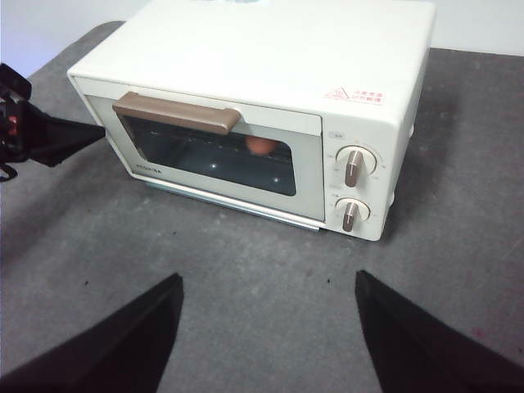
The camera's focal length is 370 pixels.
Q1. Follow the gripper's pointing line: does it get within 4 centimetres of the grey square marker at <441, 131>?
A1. No grey square marker visible.

